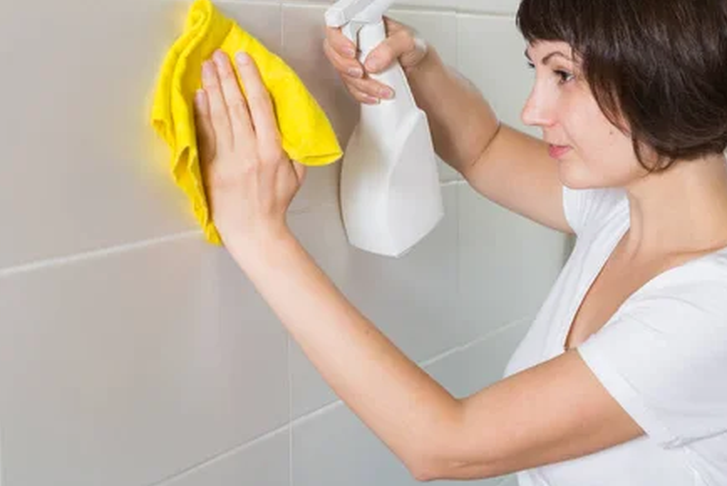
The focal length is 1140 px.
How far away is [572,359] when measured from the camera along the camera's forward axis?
110cm

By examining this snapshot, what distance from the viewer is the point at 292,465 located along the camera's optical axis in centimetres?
129

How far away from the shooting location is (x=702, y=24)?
1125mm

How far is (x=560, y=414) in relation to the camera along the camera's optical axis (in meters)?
1.08

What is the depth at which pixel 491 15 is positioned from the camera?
65.4 inches

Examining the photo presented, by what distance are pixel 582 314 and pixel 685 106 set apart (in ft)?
0.96

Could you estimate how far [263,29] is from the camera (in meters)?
1.18

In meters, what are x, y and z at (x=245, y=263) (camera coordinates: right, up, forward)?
(-0.11, -0.02, 1.07)

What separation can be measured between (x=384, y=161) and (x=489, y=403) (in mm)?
299

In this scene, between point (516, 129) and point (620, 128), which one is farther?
point (516, 129)

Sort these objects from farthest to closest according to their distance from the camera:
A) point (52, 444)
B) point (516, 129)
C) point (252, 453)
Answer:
1. point (516, 129)
2. point (252, 453)
3. point (52, 444)

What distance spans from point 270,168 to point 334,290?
13 centimetres

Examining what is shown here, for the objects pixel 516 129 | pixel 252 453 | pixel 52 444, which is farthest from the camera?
pixel 516 129

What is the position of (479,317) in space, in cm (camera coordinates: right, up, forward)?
(17, -11, 167)

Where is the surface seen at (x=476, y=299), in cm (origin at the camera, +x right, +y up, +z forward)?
(16, -8, 166)

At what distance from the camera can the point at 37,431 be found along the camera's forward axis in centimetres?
98

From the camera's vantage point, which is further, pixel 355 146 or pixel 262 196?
pixel 355 146

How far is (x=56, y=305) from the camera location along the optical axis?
3.21 ft

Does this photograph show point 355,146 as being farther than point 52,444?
Yes

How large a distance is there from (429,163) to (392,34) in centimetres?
15

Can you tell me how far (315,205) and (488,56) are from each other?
51 cm

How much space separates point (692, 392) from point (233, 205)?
1.57ft

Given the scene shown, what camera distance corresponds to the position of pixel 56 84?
3.15ft
